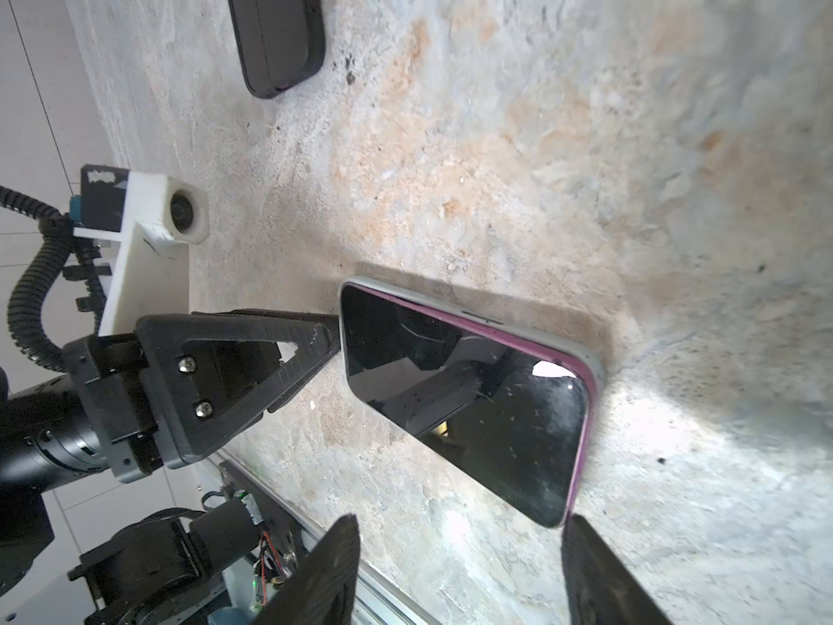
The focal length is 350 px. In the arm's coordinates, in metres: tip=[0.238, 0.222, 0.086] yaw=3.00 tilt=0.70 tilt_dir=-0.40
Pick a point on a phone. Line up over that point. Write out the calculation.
Phone: at (490, 389)
Where the gripper would land: (537, 443)
Error right in the picture ≈ -0.022 m
Error up in the picture ≈ 0.015 m
Picture right, in the arm's axes = (cos(yaw), sin(yaw)) = (cos(3.00), sin(3.00)) = (-0.990, 0.141)
Picture up, in the arm's axes = (-sin(yaw), cos(yaw)) = (-0.141, -0.990)
Move = error right × picture right + error up × picture up = -0.022 × (-0.990, 0.141) + 0.015 × (-0.141, -0.990) = (0.020, -0.018) m
Goal = tip + move = (0.238, 0.222) + (0.020, -0.018) = (0.258, 0.204) m
Length of the move = √(0.020² + (-0.018)²) = 0.027 m
Lined up before the move (within 0.02 m)? 0.027 ≥ 0.02, so no
